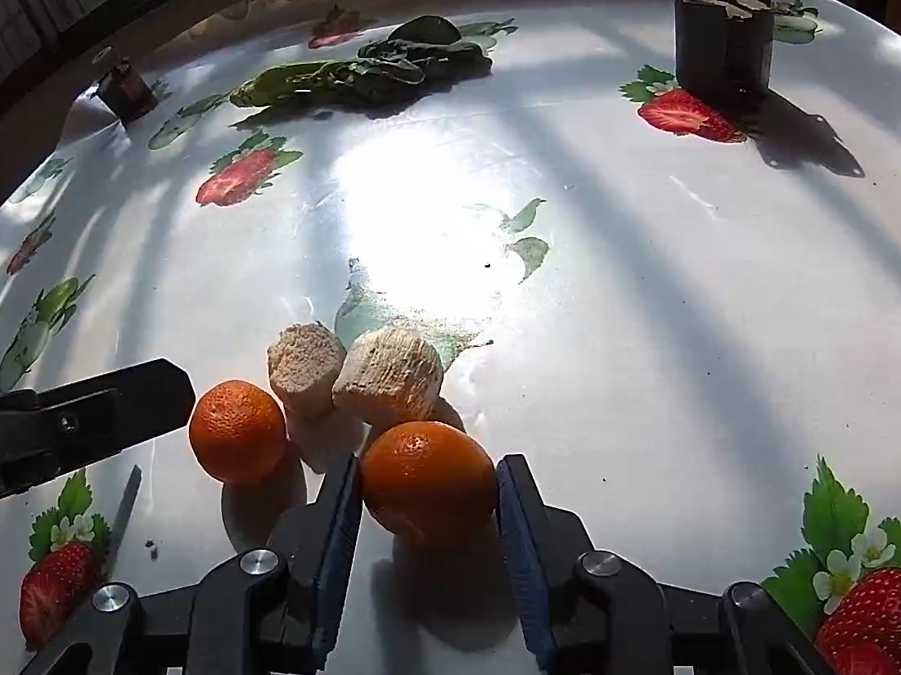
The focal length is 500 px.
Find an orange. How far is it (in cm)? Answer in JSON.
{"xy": [429, 478], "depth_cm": 10.4}
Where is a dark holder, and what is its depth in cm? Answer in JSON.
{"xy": [724, 34], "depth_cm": 18.4}
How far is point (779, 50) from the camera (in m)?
0.238
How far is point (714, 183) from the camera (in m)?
0.179
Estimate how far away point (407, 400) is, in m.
0.133
